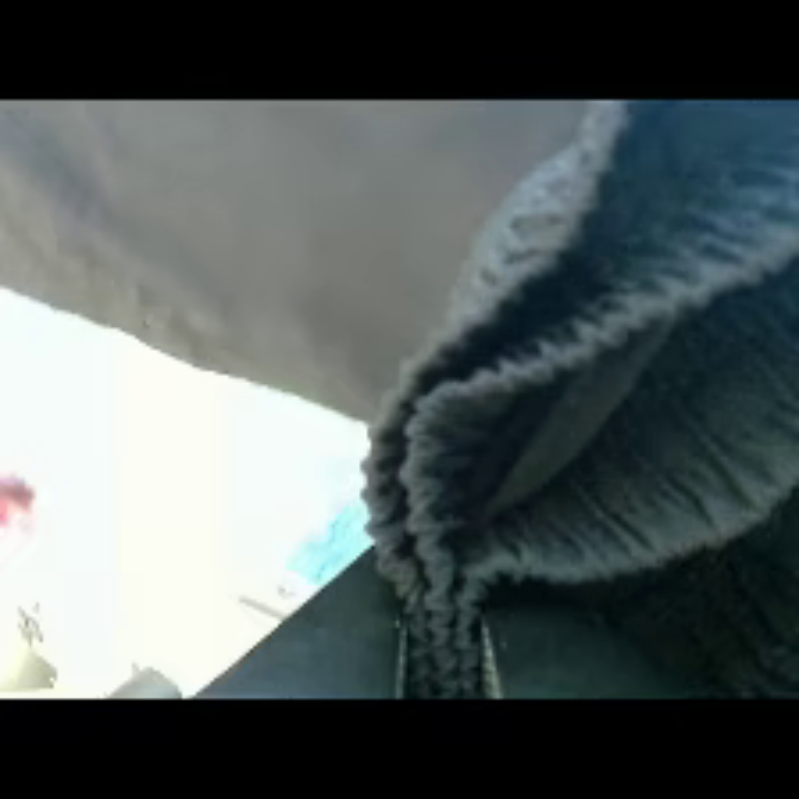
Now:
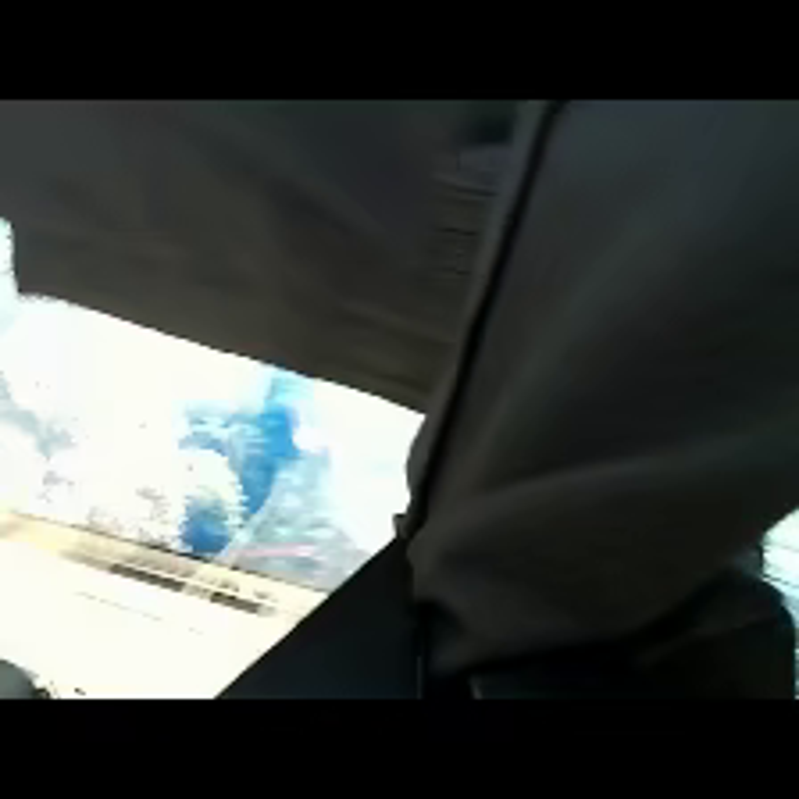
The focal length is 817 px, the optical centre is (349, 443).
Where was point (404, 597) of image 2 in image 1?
on the gripper
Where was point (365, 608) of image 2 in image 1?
on the gripper
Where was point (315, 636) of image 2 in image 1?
on the gripper
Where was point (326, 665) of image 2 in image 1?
on the gripper
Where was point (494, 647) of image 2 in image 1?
on the gripper
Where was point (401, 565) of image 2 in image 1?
on the gripper
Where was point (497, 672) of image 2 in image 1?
on the gripper
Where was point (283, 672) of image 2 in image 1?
on the gripper
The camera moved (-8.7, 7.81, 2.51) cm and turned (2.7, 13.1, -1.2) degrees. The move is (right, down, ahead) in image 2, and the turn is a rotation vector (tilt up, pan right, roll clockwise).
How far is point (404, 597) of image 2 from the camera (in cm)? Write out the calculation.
In image 1: it moves with the camera, so can't triangulate
Depth ~ 12.6 cm
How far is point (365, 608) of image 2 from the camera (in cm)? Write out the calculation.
In image 1: it moves with the camera, so can't triangulate
Depth ~ 12.2 cm
